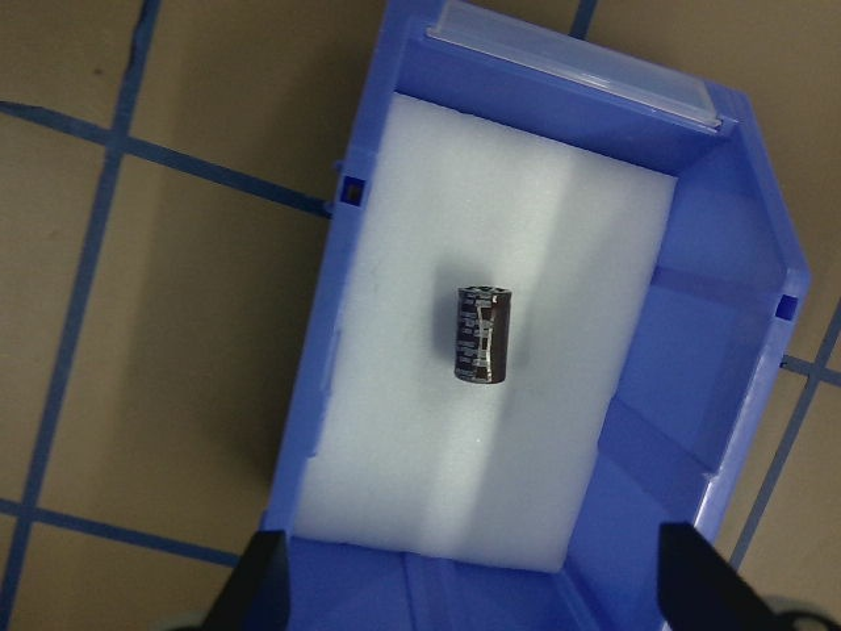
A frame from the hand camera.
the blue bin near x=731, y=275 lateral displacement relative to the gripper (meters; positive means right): 0.141
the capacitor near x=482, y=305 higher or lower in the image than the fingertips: higher
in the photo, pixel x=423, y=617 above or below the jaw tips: below
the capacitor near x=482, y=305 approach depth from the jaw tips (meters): 0.184
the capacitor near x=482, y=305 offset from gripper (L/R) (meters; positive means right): 0.020
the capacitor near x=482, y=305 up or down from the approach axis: up
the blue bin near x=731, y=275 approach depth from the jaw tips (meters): 0.150
